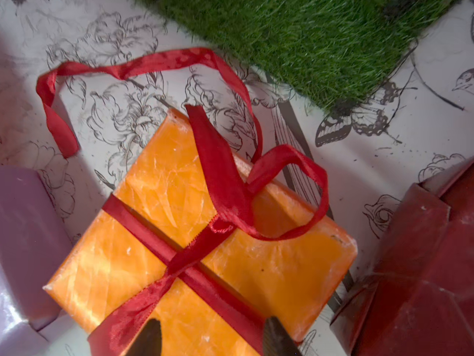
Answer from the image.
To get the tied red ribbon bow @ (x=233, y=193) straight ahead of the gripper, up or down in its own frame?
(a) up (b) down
(a)
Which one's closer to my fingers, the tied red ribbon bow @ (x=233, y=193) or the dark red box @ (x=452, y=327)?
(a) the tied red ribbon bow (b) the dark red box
(a)
